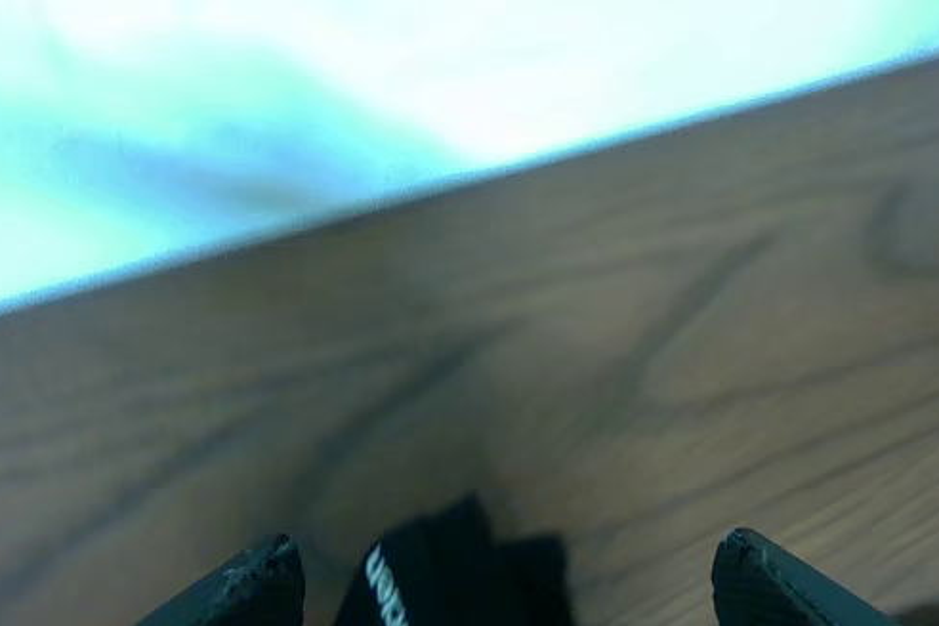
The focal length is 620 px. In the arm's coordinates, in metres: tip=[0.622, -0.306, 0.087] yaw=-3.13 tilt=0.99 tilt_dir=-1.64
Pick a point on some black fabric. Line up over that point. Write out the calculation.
Black fabric: pixel (453, 619)
Going straight down, the gripper lands at: (465, 624)
Gap right in the picture ≈ -0.003 m
Gap up in the picture ≈ 0.002 m
Picture right, in the arm's axes = (cos(yaw), sin(yaw)) = (cos(-3.13), sin(-3.13)) = (-1.000, -0.012)
Picture up, in the arm's axes = (-sin(yaw), cos(yaw)) = (0.012, -1.000)
Move = gap right × picture right + gap up × picture up = -0.003 × (-1.000, -0.012) + 0.002 × (0.012, -1.000) = (0.003, -0.002) m
Target = tip + move = (0.622, -0.306) + (0.003, -0.002) = (0.625, -0.308) m
Distance to move = √(0.003² + (-0.002)²) = 0.004 m
Already lined up (within 0.02 m)? 0.004 < 0.02, so yes
